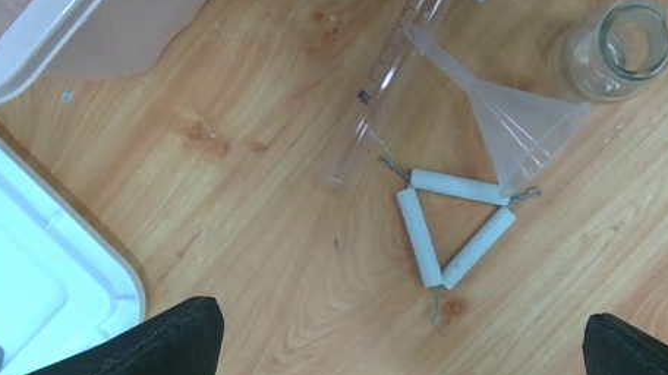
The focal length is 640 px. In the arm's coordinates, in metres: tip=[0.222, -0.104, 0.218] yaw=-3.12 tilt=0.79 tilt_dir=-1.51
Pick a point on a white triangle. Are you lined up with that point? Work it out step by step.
White triangle: at (451, 224)
Going straight down, the gripper lands at: (417, 242)
Offset right in the picture ≈ 0.018 m
Offset up in the picture ≈ 0.010 m
Picture right, in the arm's axes = (cos(yaw), sin(yaw)) = (cos(-3.12), sin(-3.12)) = (-1.000, -0.022)
Picture up, in the arm's axes = (-sin(yaw), cos(yaw)) = (0.022, -1.000)
Move = offset right × picture right + offset up × picture up = 0.018 × (-1.000, -0.022) + 0.010 × (0.022, -1.000) = (-0.018, -0.010) m
Goal = tip + move = (0.222, -0.104) + (-0.018, -0.010) = (0.204, -0.114) m
Distance to move = √((-0.018)² + (-0.010)²) = 0.021 m
Lined up (within 0.02 m)? 0.021 ≥ 0.02, so no
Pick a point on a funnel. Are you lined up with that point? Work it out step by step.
Funnel: at (517, 122)
Going straight down, the gripper lands at: (417, 242)
Offset right in the picture ≈ 0.050 m
Offset up in the picture ≈ 0.065 m
Picture right, in the arm's axes = (cos(yaw), sin(yaw)) = (cos(-3.12), sin(-3.12)) = (-1.000, -0.022)
Picture up, in the arm's axes = (-sin(yaw), cos(yaw)) = (0.022, -1.000)
Move = offset right × picture right + offset up × picture up = 0.050 × (-1.000, -0.022) + 0.065 × (0.022, -1.000) = (-0.049, -0.066) m
Goal = tip + move = (0.222, -0.104) + (-0.049, -0.066) = (0.173, -0.170) m
Distance to move = √((-0.049)² + (-0.066)²) = 0.082 m
Lined up (within 0.02 m)? 0.082 ≥ 0.02, so no
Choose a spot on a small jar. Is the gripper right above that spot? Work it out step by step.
Small jar: at (620, 44)
Going straight down, the gripper lands at: (417, 242)
Offset right in the picture ≈ 0.084 m
Offset up in the picture ≈ 0.092 m
Picture right, in the arm's axes = (cos(yaw), sin(yaw)) = (cos(-3.12), sin(-3.12)) = (-1.000, -0.022)
Picture up, in the arm's axes = (-sin(yaw), cos(yaw)) = (0.022, -1.000)
Move = offset right × picture right + offset up × picture up = 0.084 × (-1.000, -0.022) + 0.092 × (0.022, -1.000) = (-0.082, -0.094) m
Goal = tip + move = (0.222, -0.104) + (-0.082, -0.094) = (0.140, -0.198) m
Distance to move = √((-0.082)² + (-0.094)²) = 0.125 m
Lined up (within 0.02 m)? 0.125 ≥ 0.02, so no
